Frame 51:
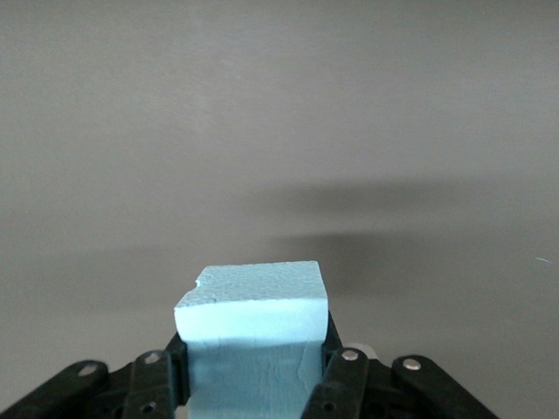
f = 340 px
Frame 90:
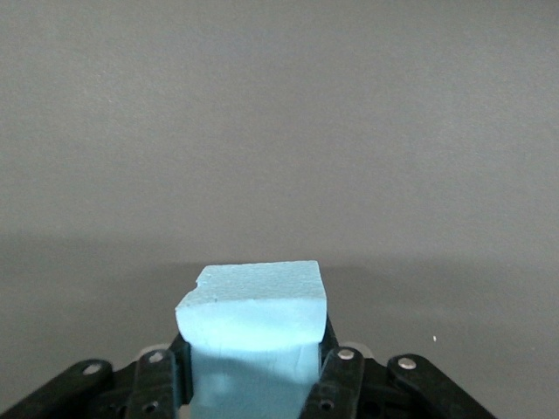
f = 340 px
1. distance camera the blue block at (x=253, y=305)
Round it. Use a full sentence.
In camera coordinates, the blue block at (x=253, y=305) has a depth of 12 centimetres.
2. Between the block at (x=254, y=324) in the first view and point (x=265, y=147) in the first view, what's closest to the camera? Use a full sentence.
Of the block at (x=254, y=324) in the first view and point (x=265, y=147) in the first view, the shallower in depth is the block at (x=254, y=324) in the first view.
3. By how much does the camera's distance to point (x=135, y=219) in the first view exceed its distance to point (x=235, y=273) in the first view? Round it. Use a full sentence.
Along the optical axis, point (x=135, y=219) in the first view is offset behind point (x=235, y=273) in the first view by 19 centimetres.
